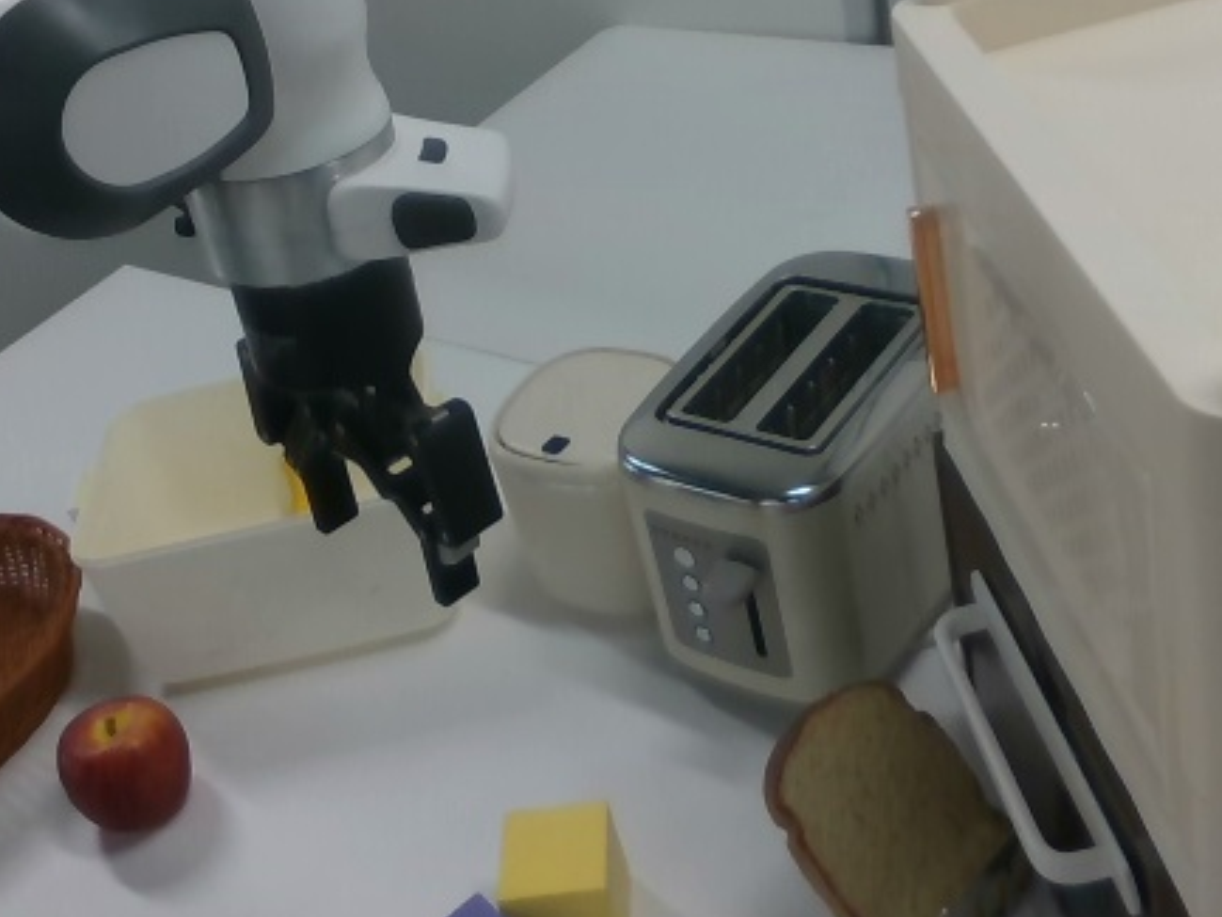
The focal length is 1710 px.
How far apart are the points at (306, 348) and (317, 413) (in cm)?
6.1
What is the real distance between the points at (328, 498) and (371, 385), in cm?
12.5
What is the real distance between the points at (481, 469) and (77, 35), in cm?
25.1
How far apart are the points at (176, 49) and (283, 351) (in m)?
0.159
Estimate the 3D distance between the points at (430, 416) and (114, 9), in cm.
21.5
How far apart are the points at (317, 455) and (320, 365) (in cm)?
11.6
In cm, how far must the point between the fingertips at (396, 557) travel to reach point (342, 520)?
4.4
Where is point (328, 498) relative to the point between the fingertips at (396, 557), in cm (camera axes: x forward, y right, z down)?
2.0, -3.4, -2.6
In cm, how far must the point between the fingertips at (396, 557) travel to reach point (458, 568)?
6.0
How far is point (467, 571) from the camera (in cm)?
74.8
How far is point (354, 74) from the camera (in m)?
0.657
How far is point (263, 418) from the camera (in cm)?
80.3
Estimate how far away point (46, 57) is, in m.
0.558
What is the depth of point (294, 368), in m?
0.701
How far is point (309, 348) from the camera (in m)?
0.695
